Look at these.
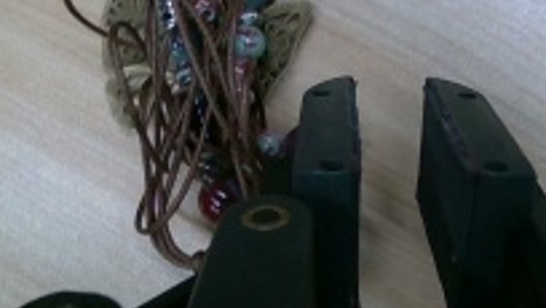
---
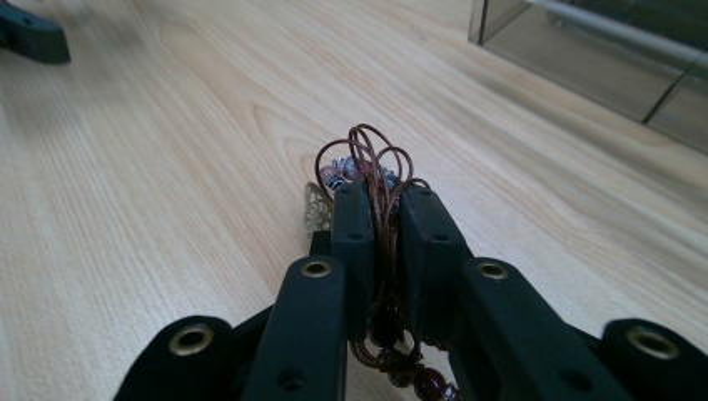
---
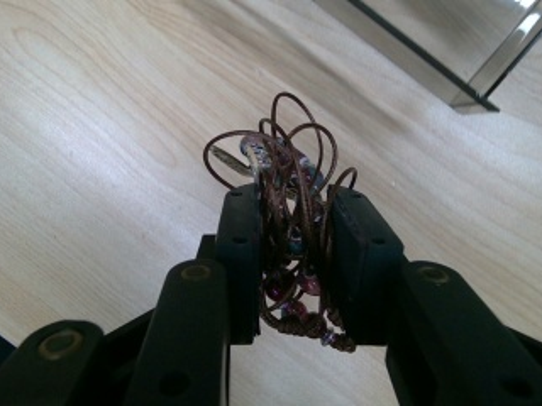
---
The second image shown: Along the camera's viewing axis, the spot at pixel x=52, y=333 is 4.9 in out.
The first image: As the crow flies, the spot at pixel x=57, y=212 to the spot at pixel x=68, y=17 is 1.7 in.
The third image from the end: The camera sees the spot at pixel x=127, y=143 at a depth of 5.2 in.
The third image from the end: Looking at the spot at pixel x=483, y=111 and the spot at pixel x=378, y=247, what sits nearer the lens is the spot at pixel x=483, y=111.
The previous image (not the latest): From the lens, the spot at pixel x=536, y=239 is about 5.3 in away.
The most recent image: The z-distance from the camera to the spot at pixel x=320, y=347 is 7.8 in.
